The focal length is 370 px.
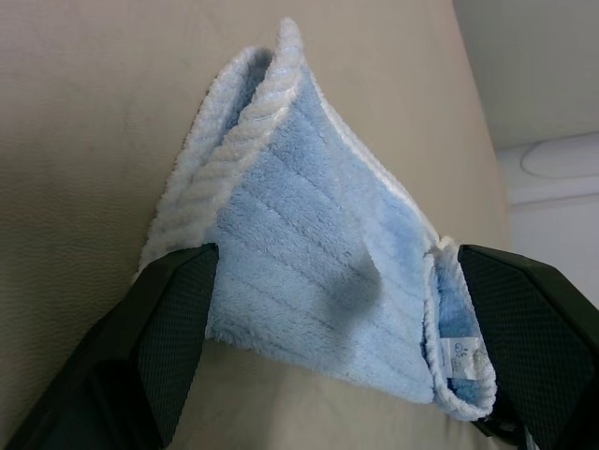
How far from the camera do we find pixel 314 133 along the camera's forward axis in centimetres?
10.7

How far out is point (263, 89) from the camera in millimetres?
106

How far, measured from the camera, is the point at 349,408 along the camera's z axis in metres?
0.153

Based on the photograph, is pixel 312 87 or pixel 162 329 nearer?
pixel 162 329

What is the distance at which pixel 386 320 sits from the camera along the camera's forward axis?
5.65 inches

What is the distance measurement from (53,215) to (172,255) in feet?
0.081

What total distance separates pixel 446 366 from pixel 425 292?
4.5 cm

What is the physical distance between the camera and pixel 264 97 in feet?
0.342

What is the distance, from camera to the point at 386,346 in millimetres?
146

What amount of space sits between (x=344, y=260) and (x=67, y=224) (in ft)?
0.252

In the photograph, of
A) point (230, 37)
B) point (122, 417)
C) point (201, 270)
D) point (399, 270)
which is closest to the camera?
point (122, 417)

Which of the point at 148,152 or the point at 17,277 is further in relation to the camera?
the point at 148,152

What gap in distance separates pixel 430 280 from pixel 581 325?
143 millimetres

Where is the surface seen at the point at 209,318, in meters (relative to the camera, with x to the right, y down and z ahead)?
(-0.023, 0.024, 0.095)

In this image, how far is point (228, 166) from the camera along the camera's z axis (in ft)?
0.310

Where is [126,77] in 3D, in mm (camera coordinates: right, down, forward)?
(-43, -37, 91)

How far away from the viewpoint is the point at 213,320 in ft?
0.313

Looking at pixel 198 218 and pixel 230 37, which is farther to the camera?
pixel 230 37

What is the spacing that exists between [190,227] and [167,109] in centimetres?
3.5

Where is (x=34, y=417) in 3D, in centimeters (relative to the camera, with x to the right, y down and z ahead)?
(-3.6, 2.6, 5.0)

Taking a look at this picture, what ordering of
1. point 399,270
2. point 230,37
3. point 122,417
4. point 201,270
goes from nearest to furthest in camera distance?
point 122,417 < point 201,270 < point 230,37 < point 399,270

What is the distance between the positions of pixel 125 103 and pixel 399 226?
0.444 feet

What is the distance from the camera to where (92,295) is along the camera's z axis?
0.078 meters
